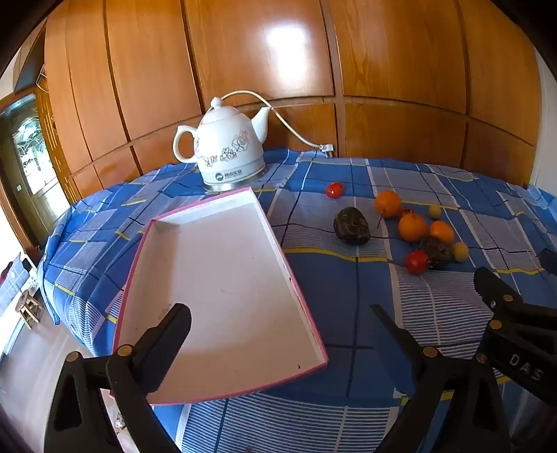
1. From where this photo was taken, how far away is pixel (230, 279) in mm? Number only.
233
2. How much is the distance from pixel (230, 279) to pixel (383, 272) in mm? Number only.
168
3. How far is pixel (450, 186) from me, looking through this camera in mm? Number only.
343
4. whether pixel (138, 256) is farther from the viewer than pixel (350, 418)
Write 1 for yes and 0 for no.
1
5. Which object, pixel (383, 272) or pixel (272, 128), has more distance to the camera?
pixel (272, 128)
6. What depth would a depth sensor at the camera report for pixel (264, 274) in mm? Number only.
232
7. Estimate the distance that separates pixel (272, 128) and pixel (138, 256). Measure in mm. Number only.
466
